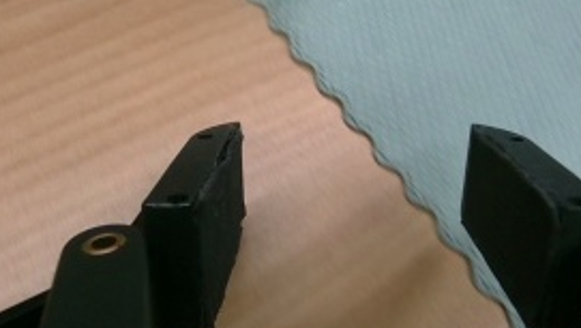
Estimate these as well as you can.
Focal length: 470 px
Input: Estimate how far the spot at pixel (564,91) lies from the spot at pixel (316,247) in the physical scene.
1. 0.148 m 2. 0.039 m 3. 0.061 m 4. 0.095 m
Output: 4
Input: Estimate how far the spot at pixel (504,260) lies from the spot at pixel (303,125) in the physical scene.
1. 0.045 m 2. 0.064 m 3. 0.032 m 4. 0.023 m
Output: 2
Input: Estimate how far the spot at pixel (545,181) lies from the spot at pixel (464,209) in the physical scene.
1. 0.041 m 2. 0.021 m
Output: 1
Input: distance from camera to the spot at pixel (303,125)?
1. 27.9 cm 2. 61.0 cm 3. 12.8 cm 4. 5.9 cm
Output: 3
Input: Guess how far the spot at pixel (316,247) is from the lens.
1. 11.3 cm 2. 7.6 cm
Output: 1
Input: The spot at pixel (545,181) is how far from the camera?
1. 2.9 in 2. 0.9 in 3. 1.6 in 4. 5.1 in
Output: 1
